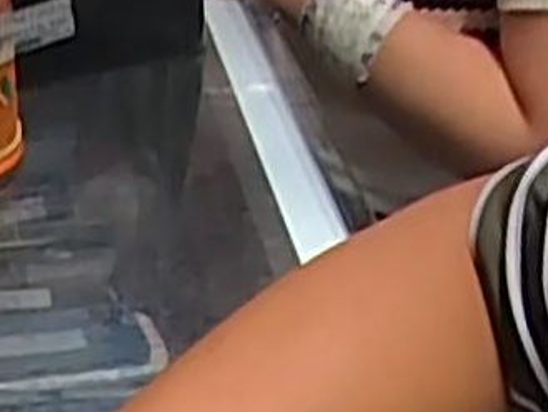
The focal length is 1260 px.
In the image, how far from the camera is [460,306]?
1.305ft

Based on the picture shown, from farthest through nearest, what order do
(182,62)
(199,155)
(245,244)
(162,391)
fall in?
(245,244) → (199,155) → (182,62) → (162,391)

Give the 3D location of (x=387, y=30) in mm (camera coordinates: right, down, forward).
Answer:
(63, -98, 733)

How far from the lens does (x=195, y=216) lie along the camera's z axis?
33.65 inches

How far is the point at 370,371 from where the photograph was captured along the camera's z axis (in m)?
0.38

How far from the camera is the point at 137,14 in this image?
683mm

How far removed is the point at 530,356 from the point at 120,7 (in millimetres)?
352

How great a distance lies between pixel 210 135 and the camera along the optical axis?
79.7cm

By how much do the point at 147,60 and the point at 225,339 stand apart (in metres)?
0.35

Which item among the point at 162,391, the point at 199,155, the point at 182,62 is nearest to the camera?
the point at 162,391

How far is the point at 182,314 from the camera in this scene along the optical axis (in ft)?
3.08

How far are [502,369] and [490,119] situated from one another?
1.376ft

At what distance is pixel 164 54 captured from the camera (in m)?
0.71

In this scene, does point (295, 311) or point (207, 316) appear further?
point (207, 316)

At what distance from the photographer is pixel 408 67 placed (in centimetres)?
75.2

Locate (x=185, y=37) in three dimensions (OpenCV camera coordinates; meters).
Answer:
(-0.050, -0.095, 0.723)

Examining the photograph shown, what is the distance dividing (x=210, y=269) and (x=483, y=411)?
0.53 metres

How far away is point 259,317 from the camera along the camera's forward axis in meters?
0.39

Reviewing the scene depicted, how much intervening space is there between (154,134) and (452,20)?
0.602ft

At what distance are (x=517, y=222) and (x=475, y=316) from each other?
0.03 m

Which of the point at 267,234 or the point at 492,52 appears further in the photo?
the point at 267,234

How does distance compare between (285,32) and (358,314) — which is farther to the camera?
(285,32)

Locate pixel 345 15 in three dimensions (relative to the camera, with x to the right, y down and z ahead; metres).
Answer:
(0.040, -0.107, 0.738)
